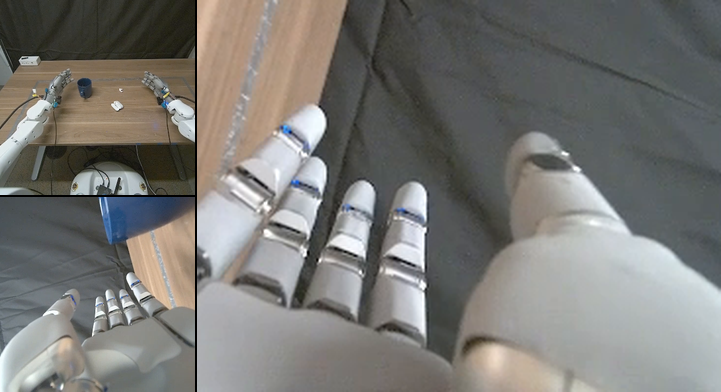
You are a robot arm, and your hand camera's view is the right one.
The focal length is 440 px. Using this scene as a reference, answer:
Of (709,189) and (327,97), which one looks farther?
(709,189)

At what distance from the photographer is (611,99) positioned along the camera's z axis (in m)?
0.679

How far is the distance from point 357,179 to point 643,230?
0.397 metres

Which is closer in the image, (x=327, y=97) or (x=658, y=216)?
(x=327, y=97)

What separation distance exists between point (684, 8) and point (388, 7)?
17.79 inches

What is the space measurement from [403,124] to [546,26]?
252mm

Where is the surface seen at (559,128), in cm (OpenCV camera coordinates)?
(12.8, -8.4, 64.1)

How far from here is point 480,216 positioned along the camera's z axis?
0.581 m

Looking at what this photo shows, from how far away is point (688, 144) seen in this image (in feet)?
2.330

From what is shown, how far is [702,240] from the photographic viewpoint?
2.269 feet

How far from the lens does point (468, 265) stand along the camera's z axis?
566 millimetres

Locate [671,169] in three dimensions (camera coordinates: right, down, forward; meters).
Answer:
(0.285, -0.033, 0.693)

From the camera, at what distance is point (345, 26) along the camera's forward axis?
1.838 ft

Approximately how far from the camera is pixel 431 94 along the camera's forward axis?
23.00 inches

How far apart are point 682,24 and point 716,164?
0.198 m

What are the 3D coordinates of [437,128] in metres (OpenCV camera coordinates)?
(-0.033, -0.081, 0.580)

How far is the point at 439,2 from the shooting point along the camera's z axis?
60.9 centimetres

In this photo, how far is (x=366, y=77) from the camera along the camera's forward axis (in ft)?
1.831

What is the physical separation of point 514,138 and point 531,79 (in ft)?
0.276

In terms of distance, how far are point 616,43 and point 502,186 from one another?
10.63 inches
